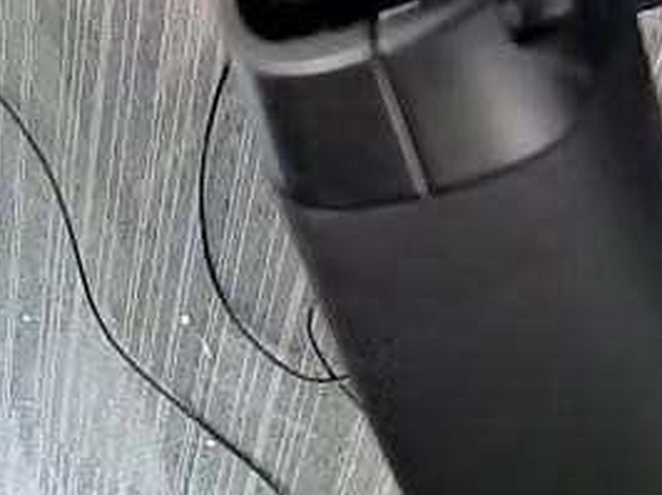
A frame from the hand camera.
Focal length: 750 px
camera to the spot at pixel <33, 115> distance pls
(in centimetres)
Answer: 87.3 centimetres
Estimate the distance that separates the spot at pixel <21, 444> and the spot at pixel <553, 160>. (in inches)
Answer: 45.2 inches
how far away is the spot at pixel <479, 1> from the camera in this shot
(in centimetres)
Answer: 4.3 centimetres
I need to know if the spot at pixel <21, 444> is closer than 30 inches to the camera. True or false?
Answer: false
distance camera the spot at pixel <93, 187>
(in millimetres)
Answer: 871 millimetres
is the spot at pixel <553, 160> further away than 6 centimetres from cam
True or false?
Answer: false
